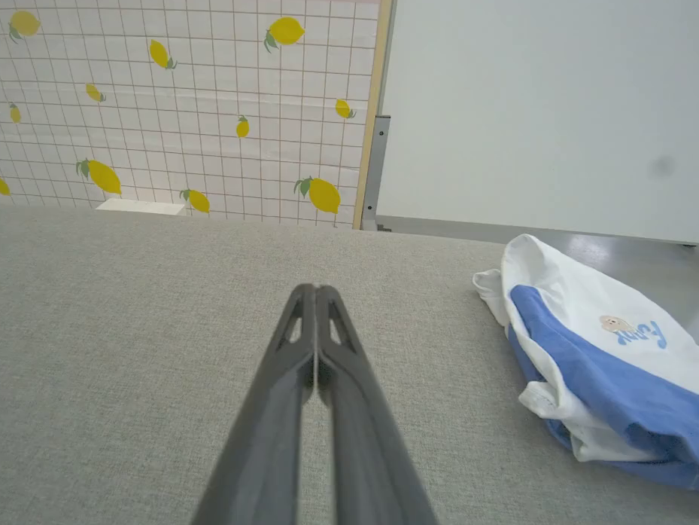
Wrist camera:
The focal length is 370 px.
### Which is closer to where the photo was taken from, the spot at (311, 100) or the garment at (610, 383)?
The garment at (610, 383)

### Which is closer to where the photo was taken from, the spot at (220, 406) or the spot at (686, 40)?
The spot at (220, 406)

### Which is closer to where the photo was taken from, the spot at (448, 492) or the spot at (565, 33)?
The spot at (448, 492)

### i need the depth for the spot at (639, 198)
114.3 centimetres

